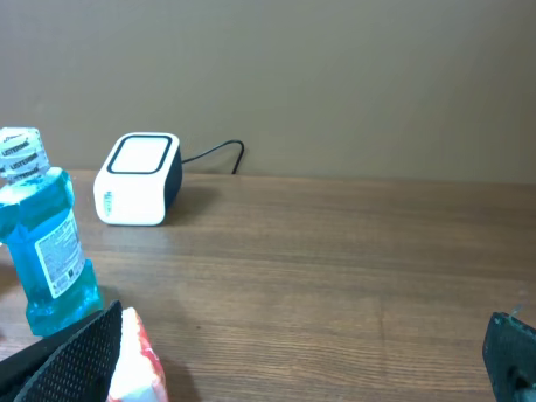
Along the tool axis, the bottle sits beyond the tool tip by 6.7 inches.
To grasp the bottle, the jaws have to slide left.
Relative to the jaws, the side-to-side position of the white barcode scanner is 8.2 inches to the left.
